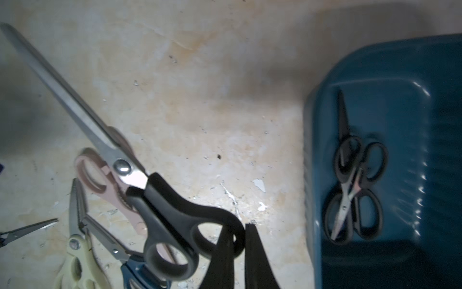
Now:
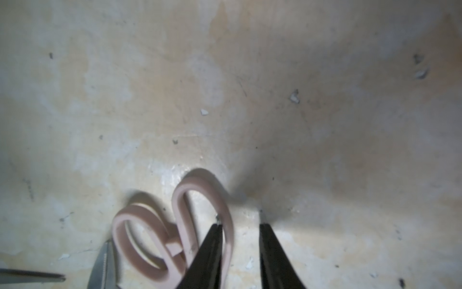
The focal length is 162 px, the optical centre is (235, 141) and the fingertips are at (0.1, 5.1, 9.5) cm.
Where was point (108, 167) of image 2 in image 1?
[70, 140]
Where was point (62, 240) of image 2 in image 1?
[54, 192]
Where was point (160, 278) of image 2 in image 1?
[102, 192]
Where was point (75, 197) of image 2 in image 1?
[57, 162]
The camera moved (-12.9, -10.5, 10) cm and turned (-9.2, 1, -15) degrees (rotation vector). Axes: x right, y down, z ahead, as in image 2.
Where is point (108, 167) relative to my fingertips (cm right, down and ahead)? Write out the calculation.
Same point in image 1: (70, 140)
Lens distortion: small
With the camera's turn undone = (70, 140) rotated by (9.2, -1, 15) degrees = (68, 68)
Parallax in y = 68 - 167 = -99 px
Pixels from centre = 68 - 141 = -73 px
Depth = (focal length * move down - pixels from centre * move ahead) / parallax = (162 * (-10.5) - (-73) * 10) / (-99) = (-1701 - (-730)) / (-99) = -971 / (-99) = 9.8 cm
Right of the camera = (x - centre x) * depth / focal length = (108 - 235) * 9.8 / 162 = -7.7 cm
Down from the camera = (y - centre y) * depth / focal length = (167 - 141) * 9.8 / 162 = 1.6 cm
Offset = (right, down, depth) - fingertips = (-7.7, 1.6, 9.8) - (0.1, 5.1, 9.5) = (-7.8, -3.5, 0.3) cm
Would closing now pinch that exact spot? no
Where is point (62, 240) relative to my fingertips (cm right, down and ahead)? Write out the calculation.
Same point in image 1: (54, 192)
Lens distortion: small
With the camera's turn undone = (54, 192) rotated by (9.2, -1, 15) degrees = (46, 117)
Parallax in y = 117 - 240 = -123 px
Pixels from centre = 117 - 141 = -24 px
Depth = (focal length * move down - pixels from centre * move ahead) / parallax = (162 * (-10.5) - (-24) * 10) / (-123) = (-1701 - (-240)) / (-123) = -1461 / (-123) = 11.9 cm
Right of the camera ≈ -12.8 cm
Down from the camera ≈ 6.8 cm
Offset = (right, down, depth) - fingertips = (-12.8, 6.8, 11.9) - (0.1, 5.1, 9.5) = (-12.9, 1.7, 2.4) cm
Would closing now pinch that exact spot? no
